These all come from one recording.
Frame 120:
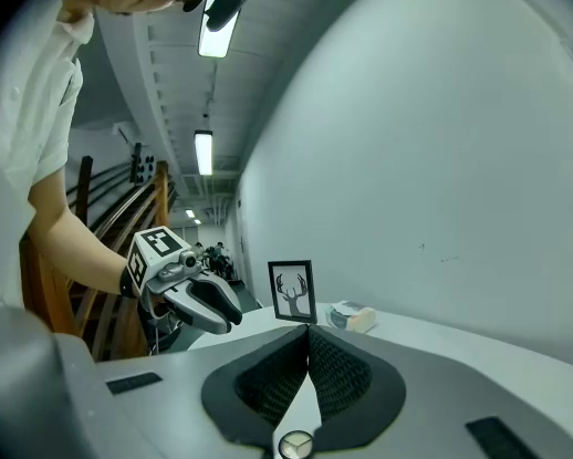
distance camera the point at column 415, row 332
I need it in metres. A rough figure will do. approx. 0.30m
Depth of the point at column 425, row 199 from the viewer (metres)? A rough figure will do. approx. 0.35m
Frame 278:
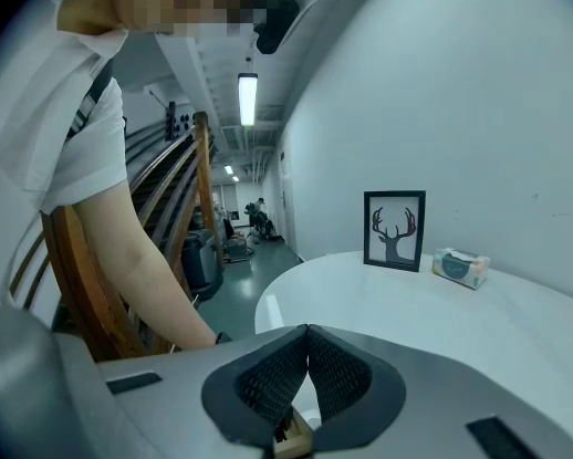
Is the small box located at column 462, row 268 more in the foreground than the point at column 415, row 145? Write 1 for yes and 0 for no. 1
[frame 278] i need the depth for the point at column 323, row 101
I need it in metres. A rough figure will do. approx. 1.21m
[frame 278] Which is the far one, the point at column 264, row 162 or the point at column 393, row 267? the point at column 264, row 162
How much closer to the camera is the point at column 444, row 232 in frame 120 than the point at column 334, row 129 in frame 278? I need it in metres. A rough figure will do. 0.81m
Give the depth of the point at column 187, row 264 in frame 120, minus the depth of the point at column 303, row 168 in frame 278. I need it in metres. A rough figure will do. -1.67m
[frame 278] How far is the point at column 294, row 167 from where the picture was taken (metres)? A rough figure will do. approx. 2.28m
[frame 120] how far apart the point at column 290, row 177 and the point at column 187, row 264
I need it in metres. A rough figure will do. approx. 0.98m
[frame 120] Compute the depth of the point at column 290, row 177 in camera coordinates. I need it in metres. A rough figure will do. approx. 1.12m
